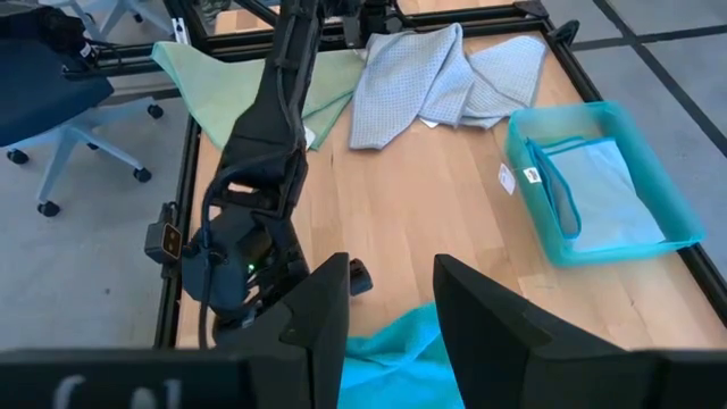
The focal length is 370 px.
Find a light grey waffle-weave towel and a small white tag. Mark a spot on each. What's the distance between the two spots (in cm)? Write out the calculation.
Light grey waffle-weave towel: pixel (435, 84), depth: about 67.8 cm
Small white tag: pixel (506, 176), depth: about 55.0 cm
Gap in the image plane: about 19.6 cm
Depth gap = 67.8 - 55.0 = 12.8 cm
Distance = sqrt(gap in the image plane^2 + depth gap^2) = sqrt(19.6^2 + 12.8^2) = 23.4 cm
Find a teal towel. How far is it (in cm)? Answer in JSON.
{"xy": [398, 368], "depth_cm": 45.6}
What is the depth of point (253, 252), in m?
0.33
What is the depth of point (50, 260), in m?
1.53
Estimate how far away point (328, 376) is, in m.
0.07
